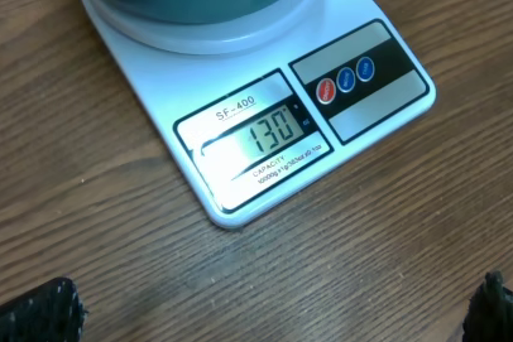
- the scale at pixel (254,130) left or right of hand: Left
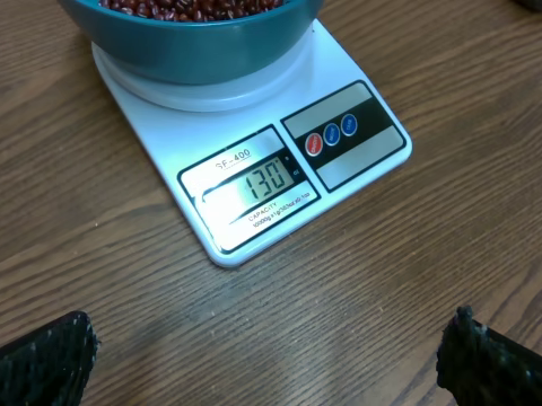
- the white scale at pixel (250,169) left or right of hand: Left
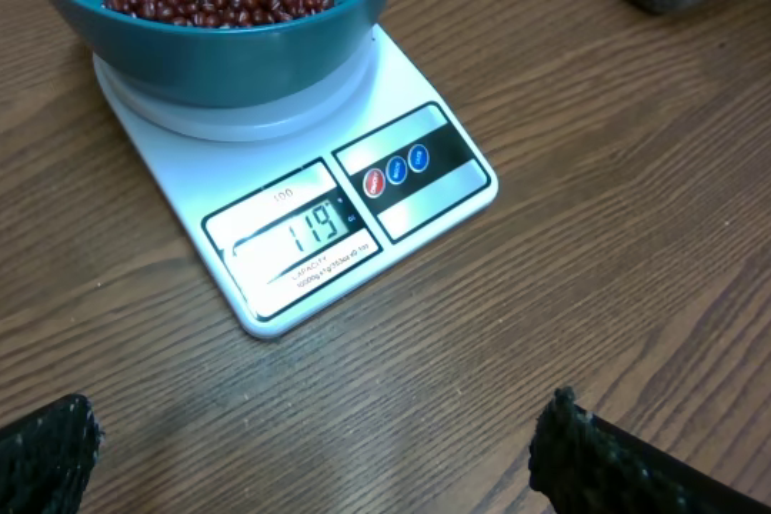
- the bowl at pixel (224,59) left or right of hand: Left
